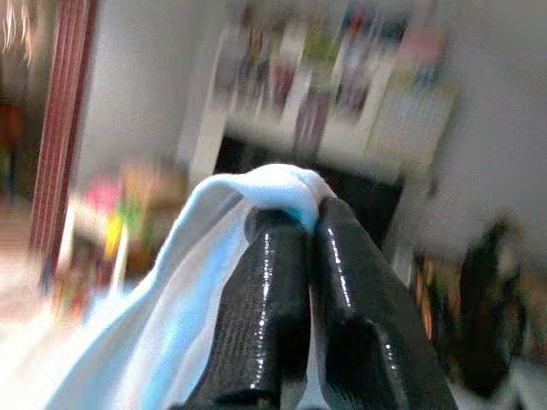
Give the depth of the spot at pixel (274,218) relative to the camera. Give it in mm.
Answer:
Roughly 81 mm.
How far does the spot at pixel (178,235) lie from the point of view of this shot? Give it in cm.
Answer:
Roughly 12.1 cm.
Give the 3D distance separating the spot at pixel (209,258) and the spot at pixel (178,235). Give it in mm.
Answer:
Roughly 15 mm.
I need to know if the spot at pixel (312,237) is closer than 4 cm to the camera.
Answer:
No.
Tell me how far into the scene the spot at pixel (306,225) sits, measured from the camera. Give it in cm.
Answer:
Roughly 8.3 cm.
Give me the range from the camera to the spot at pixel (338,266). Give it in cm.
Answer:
Roughly 6.6 cm.
